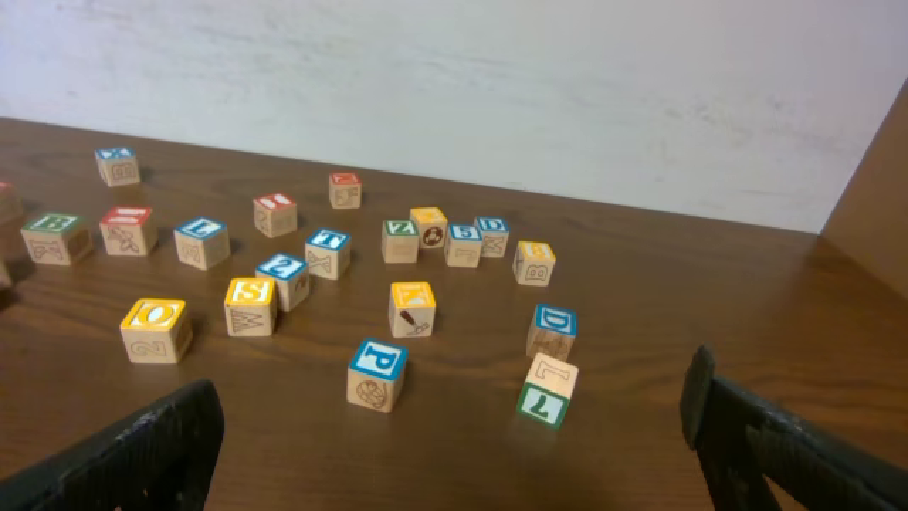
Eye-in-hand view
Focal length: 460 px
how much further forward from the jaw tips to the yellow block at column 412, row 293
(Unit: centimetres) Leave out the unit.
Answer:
23.0
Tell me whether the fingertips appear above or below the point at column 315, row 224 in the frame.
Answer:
below
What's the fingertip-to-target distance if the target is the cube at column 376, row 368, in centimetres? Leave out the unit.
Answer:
19.3
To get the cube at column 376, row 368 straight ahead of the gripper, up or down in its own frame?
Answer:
down
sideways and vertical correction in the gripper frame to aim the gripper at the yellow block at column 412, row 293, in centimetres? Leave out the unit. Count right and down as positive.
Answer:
-3.0, 9.9
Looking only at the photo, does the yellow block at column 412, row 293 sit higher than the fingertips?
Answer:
yes
